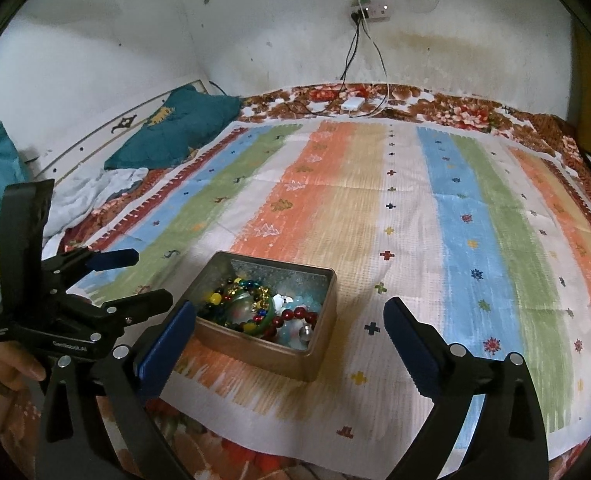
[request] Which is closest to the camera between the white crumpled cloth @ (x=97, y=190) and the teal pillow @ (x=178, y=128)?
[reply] the white crumpled cloth
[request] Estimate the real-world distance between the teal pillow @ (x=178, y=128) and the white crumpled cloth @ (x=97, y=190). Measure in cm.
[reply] roughly 38.1 cm
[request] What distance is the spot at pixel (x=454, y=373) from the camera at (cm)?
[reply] roughly 5.5 cm
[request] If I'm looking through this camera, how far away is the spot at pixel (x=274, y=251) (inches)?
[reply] roughly 13.6 in
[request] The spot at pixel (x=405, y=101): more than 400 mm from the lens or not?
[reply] yes
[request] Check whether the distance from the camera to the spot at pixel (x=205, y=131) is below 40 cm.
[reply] no
